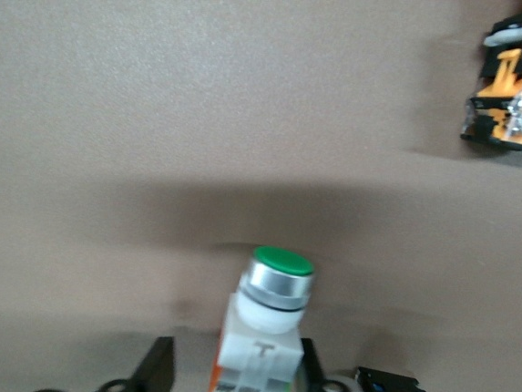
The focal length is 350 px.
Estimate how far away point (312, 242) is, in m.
0.154
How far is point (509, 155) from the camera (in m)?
0.145
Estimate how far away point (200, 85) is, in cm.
13.2
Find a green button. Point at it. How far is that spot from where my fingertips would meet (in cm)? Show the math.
Where the fingertips would meet: at (233, 356), depth ≈ 16.4 cm
Green button: at (278, 259), depth ≈ 13.7 cm
Ahead = object depth - fingertip depth = 13.7 - 16.4 = -2.7 cm
Right of the fingertips ≈ 1.9 cm
Down from the fingertips ≈ -4.8 cm
Distance = √(ahead² + right² + down²) = √((-2.7)² + 1.9² + (-4.8)²) = 5.8 cm
